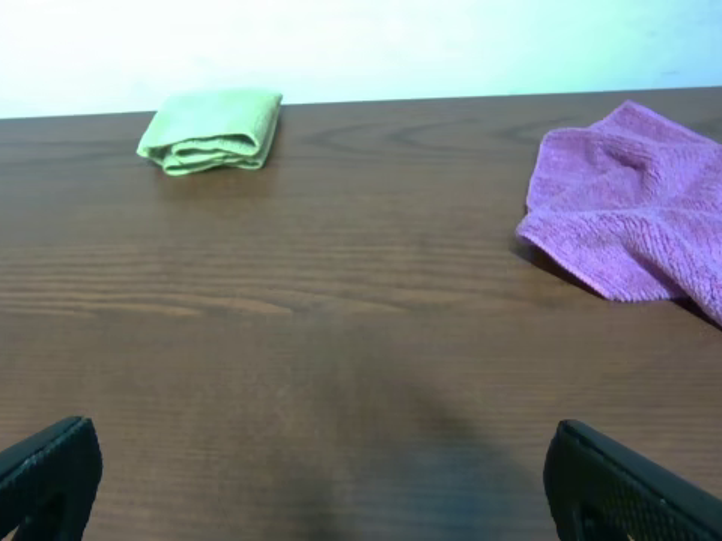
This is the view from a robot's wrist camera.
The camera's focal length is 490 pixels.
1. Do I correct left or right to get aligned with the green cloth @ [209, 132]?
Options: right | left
left
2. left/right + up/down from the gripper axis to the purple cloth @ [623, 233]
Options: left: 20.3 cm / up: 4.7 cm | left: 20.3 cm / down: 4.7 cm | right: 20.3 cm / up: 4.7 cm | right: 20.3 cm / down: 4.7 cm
right: 20.3 cm / down: 4.7 cm
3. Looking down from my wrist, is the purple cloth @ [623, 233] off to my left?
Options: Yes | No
No
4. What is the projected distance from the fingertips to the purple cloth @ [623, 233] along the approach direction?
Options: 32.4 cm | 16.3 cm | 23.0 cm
23.0 cm
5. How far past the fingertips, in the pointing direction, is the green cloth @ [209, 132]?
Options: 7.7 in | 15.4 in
15.4 in
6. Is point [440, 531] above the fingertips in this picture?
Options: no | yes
no
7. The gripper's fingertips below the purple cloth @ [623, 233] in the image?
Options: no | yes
yes
